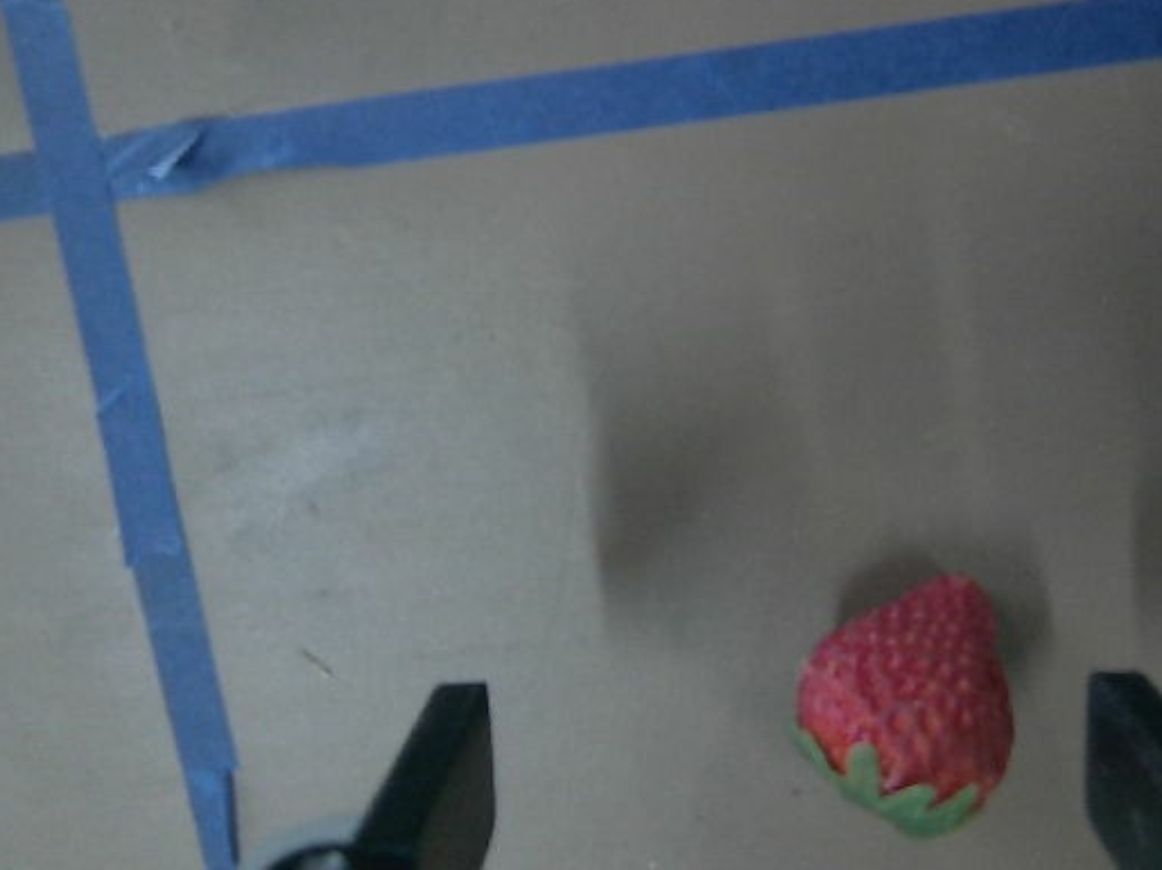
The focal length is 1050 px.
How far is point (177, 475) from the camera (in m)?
0.171
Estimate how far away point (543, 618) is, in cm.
17.4
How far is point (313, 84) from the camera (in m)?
0.159
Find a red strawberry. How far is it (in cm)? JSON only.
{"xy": [905, 710], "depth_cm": 15.0}
